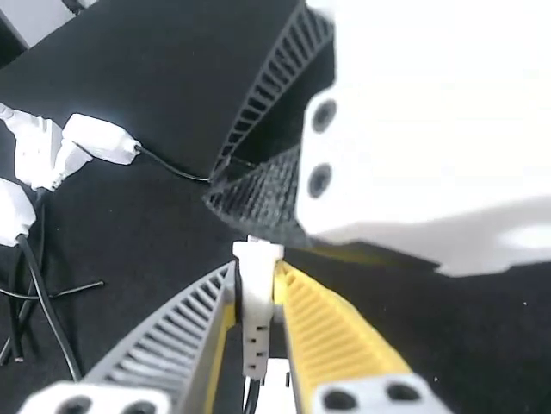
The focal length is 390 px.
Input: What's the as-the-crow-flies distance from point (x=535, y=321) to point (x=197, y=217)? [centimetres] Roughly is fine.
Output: 20
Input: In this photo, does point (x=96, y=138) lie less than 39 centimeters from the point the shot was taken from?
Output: Yep
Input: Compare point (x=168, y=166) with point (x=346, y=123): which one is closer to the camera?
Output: point (x=346, y=123)
